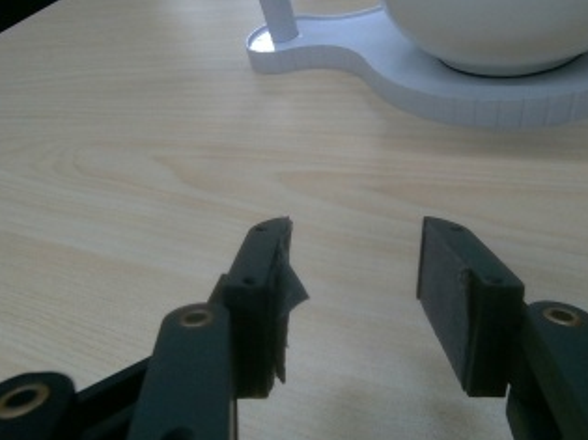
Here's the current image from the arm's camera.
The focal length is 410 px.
point (x=191, y=209) z-depth:
21 cm
point (x=98, y=116) z-depth:
31 cm
point (x=2, y=351) z-depth:
18 cm
